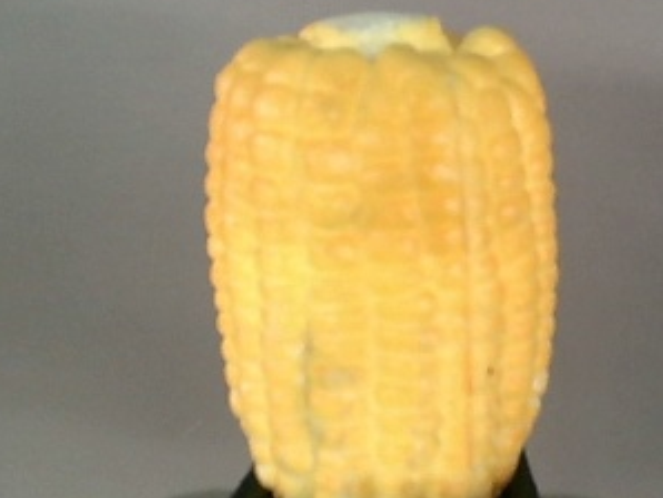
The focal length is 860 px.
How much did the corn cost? Can't tell from the photo.
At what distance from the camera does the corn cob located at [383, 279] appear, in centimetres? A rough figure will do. 11
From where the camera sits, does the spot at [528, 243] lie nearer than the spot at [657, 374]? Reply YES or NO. YES
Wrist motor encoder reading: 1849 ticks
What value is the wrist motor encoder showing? 1849 ticks
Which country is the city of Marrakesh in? Morocco
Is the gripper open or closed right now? It's hard to say, since only small dark bits that may be its fingertips show at the bottom edge.
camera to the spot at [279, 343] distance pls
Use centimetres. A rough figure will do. 11
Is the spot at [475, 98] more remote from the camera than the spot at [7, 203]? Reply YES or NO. NO
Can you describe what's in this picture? A yellow piece of corn on the cob stands upright in front of a plain grey background, with small dark shapes on either side of its lower end.
